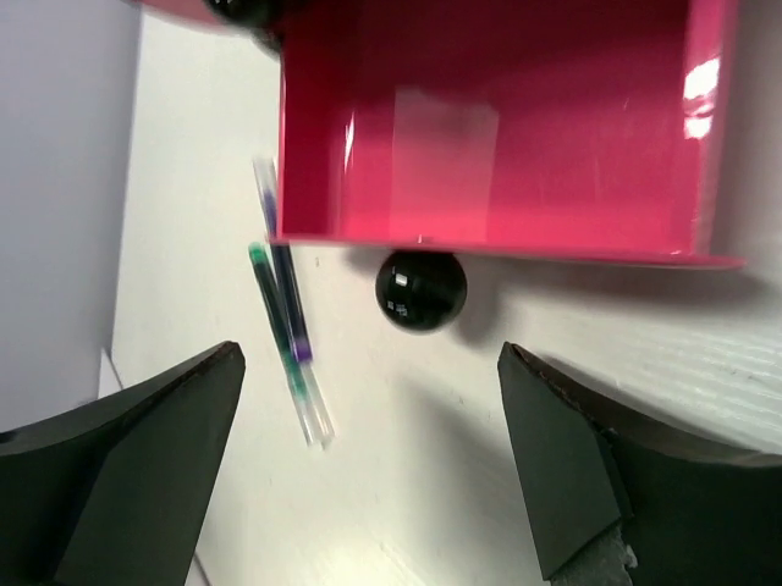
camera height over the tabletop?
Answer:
136 millimeters
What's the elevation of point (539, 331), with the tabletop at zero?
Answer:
0 millimeters
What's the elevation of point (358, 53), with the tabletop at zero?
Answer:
20 millimeters
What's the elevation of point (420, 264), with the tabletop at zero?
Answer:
33 millimeters
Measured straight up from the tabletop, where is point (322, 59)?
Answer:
31 millimeters
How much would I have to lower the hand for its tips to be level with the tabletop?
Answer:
46 millimeters
